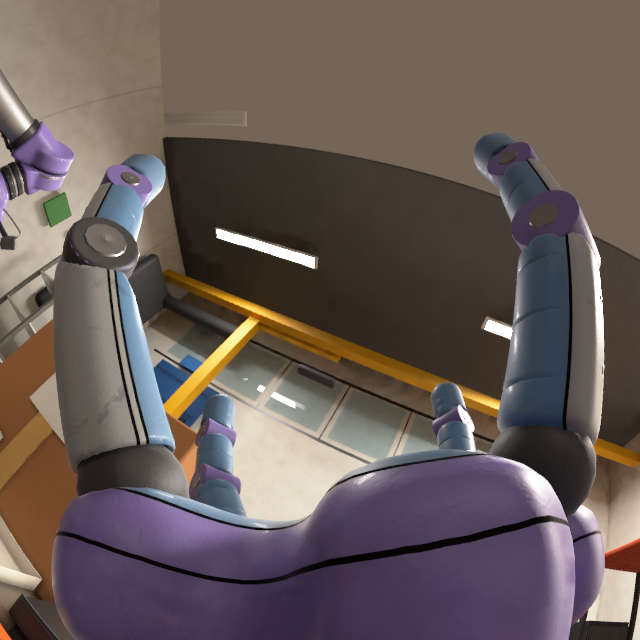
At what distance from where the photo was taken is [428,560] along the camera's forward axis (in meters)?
0.022

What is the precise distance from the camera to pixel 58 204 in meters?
3.567

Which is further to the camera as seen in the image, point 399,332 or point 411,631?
point 399,332

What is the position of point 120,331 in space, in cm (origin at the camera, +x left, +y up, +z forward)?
(4.2, -0.2, 6.2)

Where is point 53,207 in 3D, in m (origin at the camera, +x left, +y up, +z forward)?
(3.824, 1.614, 3.507)

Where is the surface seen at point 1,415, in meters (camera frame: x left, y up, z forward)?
(0.846, -0.254, 0.568)

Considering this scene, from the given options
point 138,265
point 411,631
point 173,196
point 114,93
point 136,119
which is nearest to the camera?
point 411,631

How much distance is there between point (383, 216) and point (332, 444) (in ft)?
10.974

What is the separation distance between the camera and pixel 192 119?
418.5 centimetres

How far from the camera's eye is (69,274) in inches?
2.50

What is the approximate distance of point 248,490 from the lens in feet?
13.603

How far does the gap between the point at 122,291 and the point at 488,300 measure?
4.601 m

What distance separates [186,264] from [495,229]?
234.04 inches

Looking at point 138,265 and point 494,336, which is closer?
point 494,336

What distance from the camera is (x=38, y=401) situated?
618 millimetres

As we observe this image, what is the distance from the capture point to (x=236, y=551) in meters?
0.042

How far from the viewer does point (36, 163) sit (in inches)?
13.56

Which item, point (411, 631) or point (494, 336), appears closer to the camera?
point (411, 631)

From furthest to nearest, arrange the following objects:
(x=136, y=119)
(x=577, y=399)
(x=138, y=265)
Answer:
1. (x=138, y=265)
2. (x=136, y=119)
3. (x=577, y=399)

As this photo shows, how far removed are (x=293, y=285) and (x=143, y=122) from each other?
3944mm

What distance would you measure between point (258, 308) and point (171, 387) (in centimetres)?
203.2

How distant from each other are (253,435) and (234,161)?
4214 millimetres

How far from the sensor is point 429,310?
4.613 m
